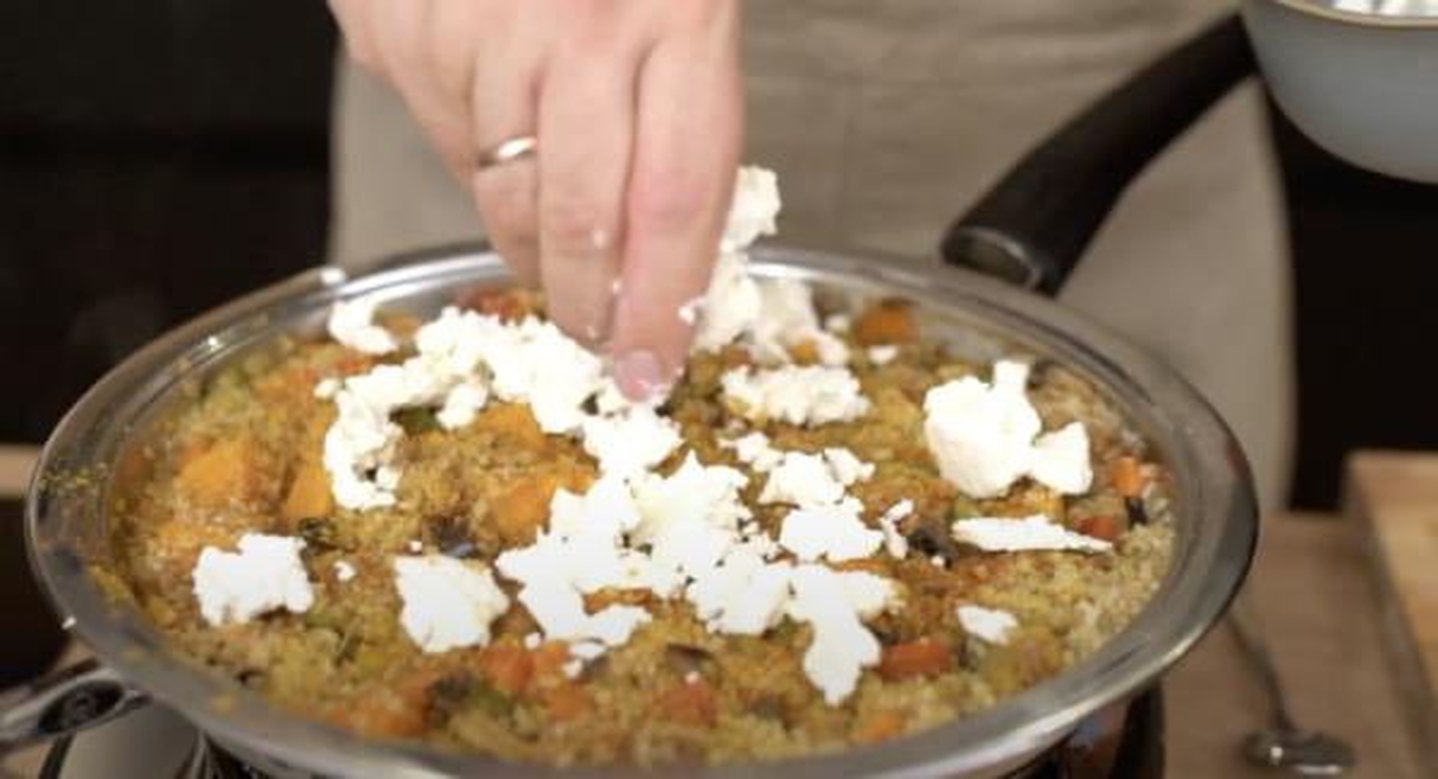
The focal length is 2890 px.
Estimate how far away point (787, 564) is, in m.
0.652
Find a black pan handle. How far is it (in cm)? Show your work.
Location: (1094, 164)
Edge pixels: (969, 267), (1242, 29)
Size in the image = √((1242 − 969)² + (267 − 29)²) = 362 px
True size ≈ 9.5 cm
Distance = focal length × true size / size in the image = 2890 × 9.5 / 362 = 75.8 cm
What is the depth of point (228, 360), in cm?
73.1
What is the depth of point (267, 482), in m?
0.692
